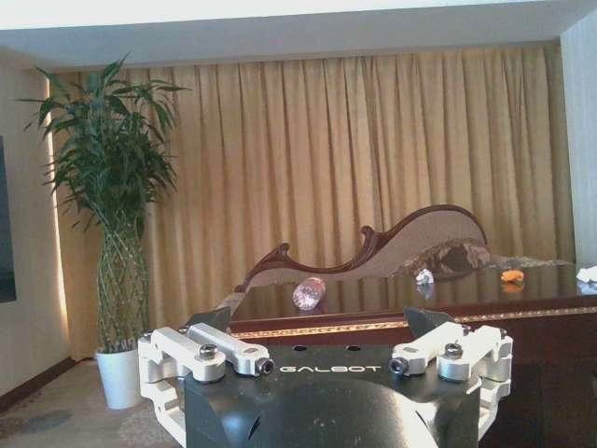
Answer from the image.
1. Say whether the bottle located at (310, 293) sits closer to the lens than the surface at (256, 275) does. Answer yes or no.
yes
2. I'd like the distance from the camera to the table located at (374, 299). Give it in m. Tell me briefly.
Relative to the camera, the table located at (374, 299) sits at a depth of 0.951 metres.
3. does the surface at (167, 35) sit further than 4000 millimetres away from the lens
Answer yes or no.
no
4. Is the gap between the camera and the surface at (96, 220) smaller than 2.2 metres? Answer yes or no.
no
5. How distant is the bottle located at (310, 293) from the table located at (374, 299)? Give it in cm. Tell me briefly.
From the table located at (374, 299) to the bottle located at (310, 293) it is 17.7 centimetres.
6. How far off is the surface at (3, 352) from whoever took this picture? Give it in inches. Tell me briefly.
The depth of the surface at (3, 352) is 90.3 inches.
